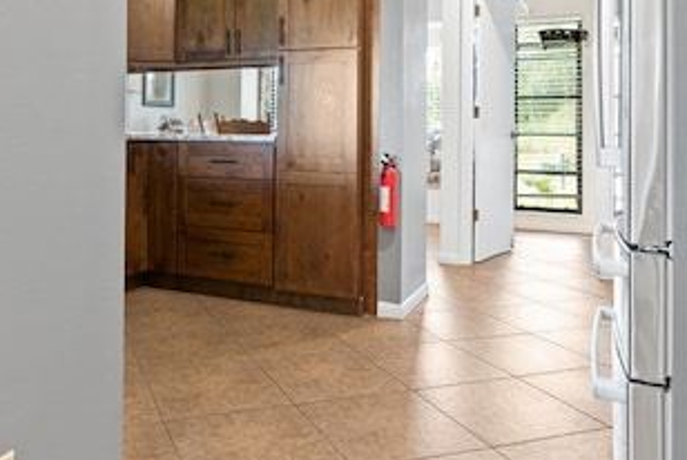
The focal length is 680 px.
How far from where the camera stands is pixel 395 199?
3674mm

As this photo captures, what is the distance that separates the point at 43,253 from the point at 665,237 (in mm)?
1262

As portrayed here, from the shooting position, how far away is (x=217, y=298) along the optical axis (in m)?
4.01

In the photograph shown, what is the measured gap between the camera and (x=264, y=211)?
3841 millimetres

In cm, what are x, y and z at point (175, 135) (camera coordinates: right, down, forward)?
(-109, -62, 426)

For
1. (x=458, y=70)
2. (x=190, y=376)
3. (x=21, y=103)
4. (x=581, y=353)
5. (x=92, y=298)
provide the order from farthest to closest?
(x=458, y=70), (x=581, y=353), (x=190, y=376), (x=92, y=298), (x=21, y=103)

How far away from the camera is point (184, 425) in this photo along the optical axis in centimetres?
228

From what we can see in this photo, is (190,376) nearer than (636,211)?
No

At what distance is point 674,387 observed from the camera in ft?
5.19

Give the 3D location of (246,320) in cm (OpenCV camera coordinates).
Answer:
(-52, 46, 357)

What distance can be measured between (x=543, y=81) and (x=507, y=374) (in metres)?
5.02

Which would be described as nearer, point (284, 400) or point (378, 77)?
point (284, 400)

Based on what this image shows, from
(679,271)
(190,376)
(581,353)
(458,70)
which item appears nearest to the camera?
(679,271)

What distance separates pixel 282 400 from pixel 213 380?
13.0 inches

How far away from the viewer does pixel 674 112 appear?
150 cm

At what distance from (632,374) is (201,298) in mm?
2800

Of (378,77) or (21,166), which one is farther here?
(378,77)

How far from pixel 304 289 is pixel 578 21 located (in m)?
4.75

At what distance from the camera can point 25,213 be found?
3.68 feet

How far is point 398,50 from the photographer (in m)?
3.66

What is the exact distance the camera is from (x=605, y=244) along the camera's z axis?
218 cm

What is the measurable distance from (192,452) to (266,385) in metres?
0.60

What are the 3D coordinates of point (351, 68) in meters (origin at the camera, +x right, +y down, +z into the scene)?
(0.03, -0.86, 3.55)
